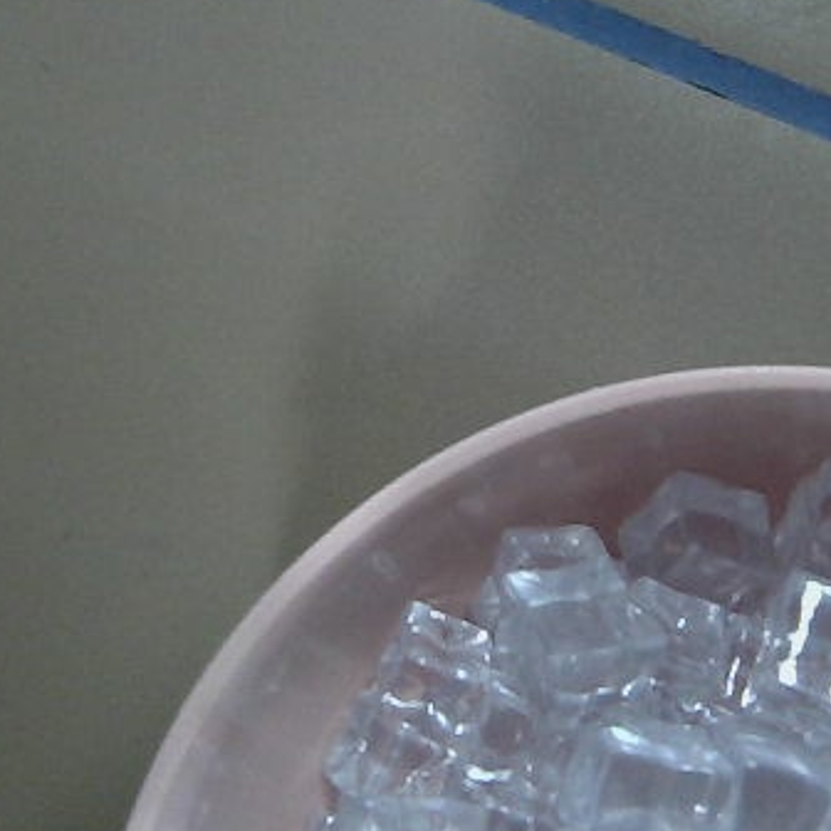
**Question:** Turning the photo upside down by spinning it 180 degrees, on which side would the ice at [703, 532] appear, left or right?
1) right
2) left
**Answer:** 2

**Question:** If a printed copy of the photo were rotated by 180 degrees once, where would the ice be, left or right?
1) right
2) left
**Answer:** 2

